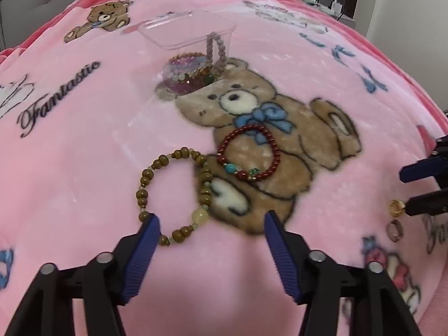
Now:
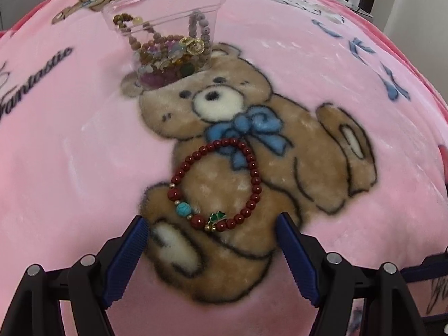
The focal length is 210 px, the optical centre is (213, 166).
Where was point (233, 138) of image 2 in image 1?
[254, 124]
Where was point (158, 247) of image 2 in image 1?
[215, 197]
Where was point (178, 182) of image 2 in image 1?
[222, 153]
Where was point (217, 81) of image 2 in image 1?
[234, 86]
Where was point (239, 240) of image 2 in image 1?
[271, 187]
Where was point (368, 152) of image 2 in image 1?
[352, 130]
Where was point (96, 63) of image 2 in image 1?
[127, 74]
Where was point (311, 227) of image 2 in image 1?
[319, 177]
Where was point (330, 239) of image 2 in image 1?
[333, 187]
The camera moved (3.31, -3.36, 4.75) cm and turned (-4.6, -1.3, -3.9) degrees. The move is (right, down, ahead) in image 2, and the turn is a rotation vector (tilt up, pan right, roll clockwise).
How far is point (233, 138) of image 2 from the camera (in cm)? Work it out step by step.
Same point in image 1: (254, 124)
Lens distortion: small
Corrected for the turn = (254, 124) rotated by (4.6, 1.3, 3.9) degrees = (263, 109)
Disparity in x = 263 - 233 = 30 px
Pixels from centre = 263 - 213 = 50 px
Depth = (focal length * move right - pixels from centre * move ahead) / disparity = (210 * 3.31 - 50 * 4.75) / 30 = (695.1 - 237.5) / 30 = 457.6 / 30 = 15.3 cm
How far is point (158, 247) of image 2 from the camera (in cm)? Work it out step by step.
Same point in image 1: (215, 197)
Lens distortion: too large to triangulate
Estimated depth ~ 10.4 cm
